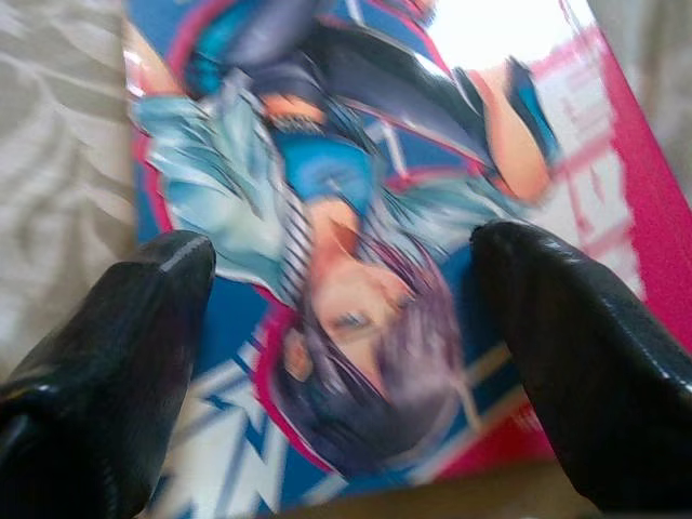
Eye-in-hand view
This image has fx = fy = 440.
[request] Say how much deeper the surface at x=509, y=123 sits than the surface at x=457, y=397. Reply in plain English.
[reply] The distance from the camera to the surface at x=509, y=123 minus the distance to the surface at x=457, y=397 comes out to 21 millimeters.
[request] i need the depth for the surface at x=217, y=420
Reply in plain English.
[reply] In this image, the depth of the surface at x=217, y=420 is roughly 96 millimeters.
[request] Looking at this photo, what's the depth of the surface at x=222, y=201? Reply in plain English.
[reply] From the viewpoint of this photo, the surface at x=222, y=201 is 112 millimeters away.
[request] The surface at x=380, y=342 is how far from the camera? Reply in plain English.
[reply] The depth of the surface at x=380, y=342 is 98 millimeters.
